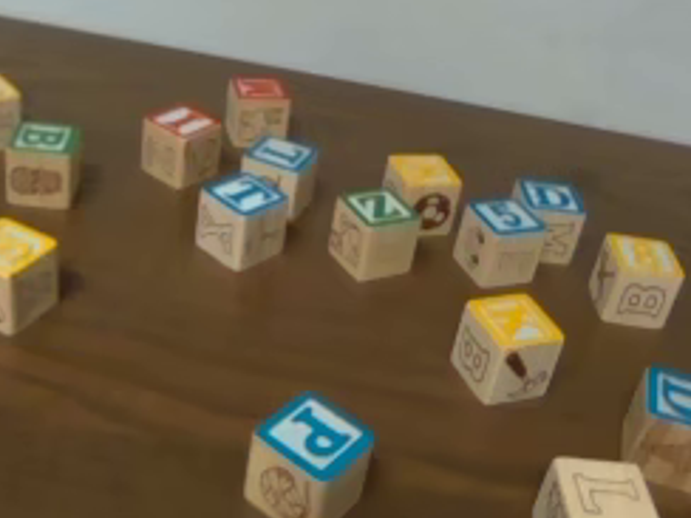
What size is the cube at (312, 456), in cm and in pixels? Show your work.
Physical size ≈ 4.0 cm
Edges: (272, 517), (341, 413)
Size in pixels = √((341 − 272)² + (517 − 413)²) = 125 px
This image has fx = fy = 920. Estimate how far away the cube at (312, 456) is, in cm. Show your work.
Depth = focal length × physical size ÷ size in pixels = 920 × 4.0 ÷ 125 = 29.4 cm
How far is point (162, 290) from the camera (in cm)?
40.0
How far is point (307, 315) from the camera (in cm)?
39.8
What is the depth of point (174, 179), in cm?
47.1
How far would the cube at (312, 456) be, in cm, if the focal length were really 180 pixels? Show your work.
Depth = focal length × physical size ÷ size in pixels = 180 × 4.0 ÷ 125 = 5.8 cm
